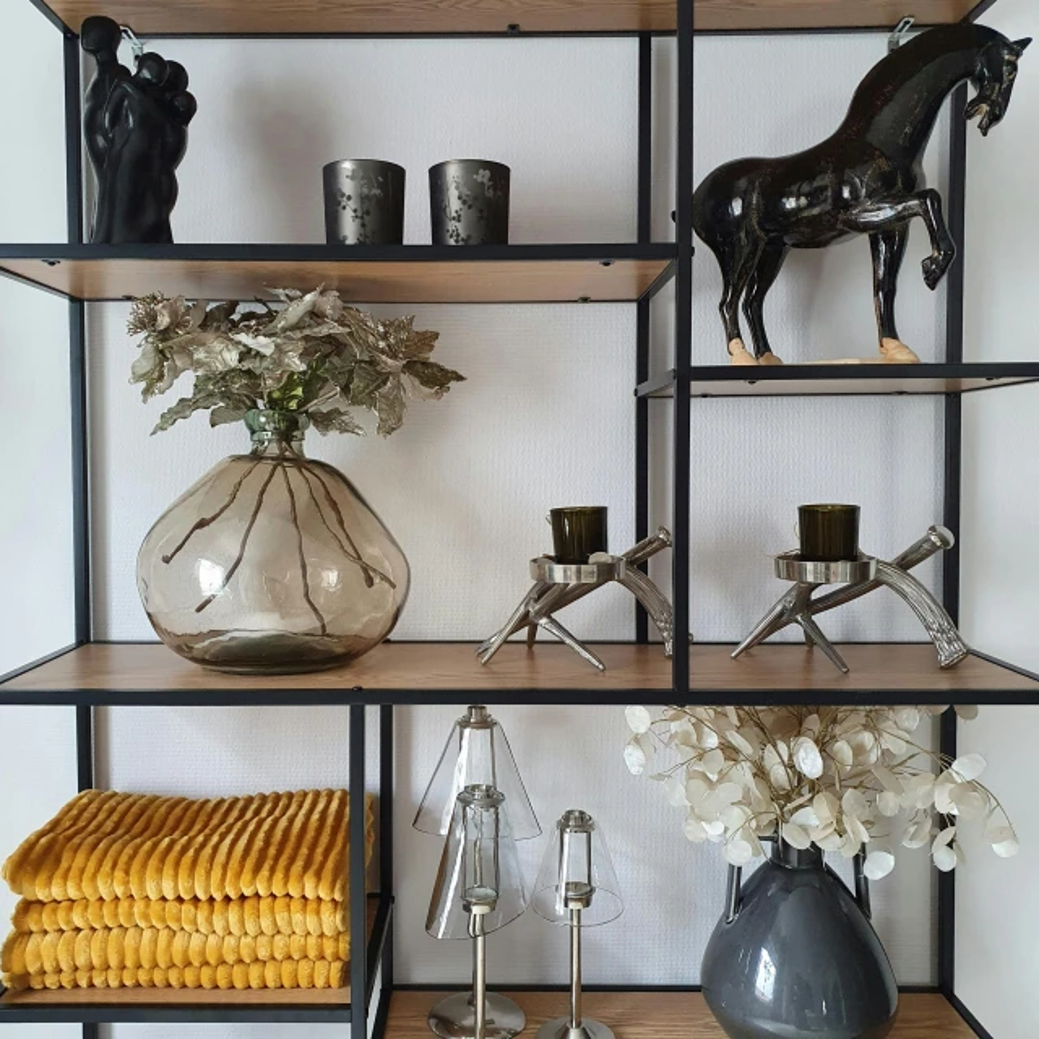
physical length of the black sculpture of embracing couple (feet): 0.7
the amber glass vase at 273,560_width (feet): 0.9
the black sculpture of embracing couple grasp width (feet): 0.3
length estimate for the dried silver foliage arrangement at 817,781 (feet): 1.3
camera depth of the mustard yellow ribbed blanket at 190,914 (feet): 4.9
